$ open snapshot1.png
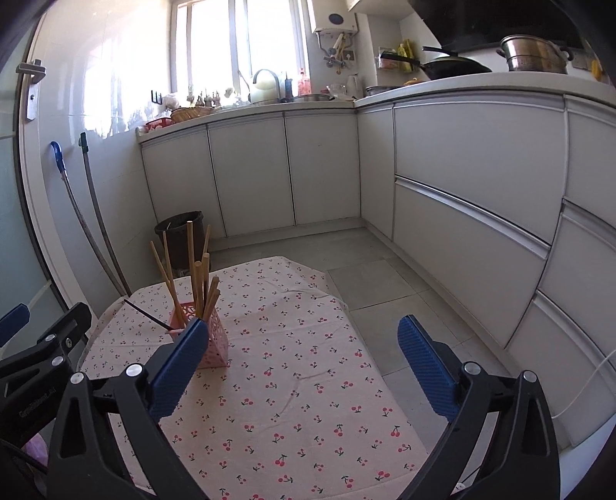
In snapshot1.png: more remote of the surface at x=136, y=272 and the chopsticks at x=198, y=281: the surface at x=136, y=272
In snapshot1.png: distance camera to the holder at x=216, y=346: 33.6 centimeters
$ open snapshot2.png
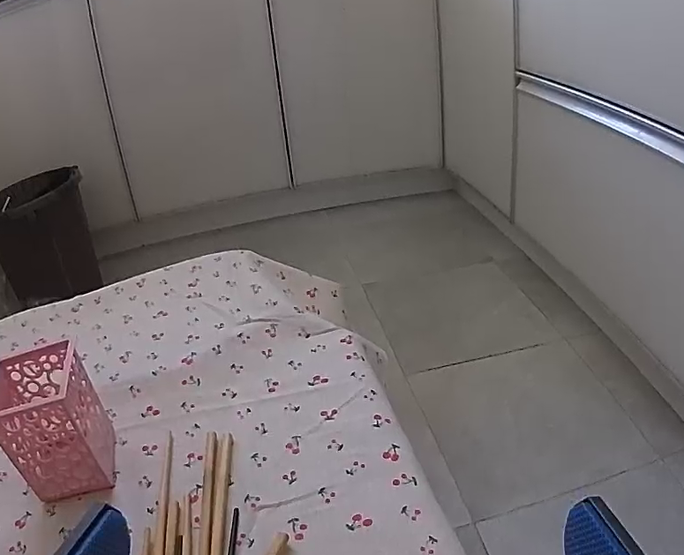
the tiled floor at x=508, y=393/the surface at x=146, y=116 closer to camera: the tiled floor at x=508, y=393
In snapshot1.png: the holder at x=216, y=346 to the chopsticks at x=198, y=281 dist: 13.2 centimeters
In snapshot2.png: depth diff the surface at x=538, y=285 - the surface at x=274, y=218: -36.3 centimeters
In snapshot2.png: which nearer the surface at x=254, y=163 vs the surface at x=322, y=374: the surface at x=322, y=374
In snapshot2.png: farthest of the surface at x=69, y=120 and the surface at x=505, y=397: the surface at x=69, y=120
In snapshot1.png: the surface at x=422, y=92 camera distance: 57.4 centimeters
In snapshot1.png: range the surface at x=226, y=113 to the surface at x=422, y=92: 91.0 centimeters
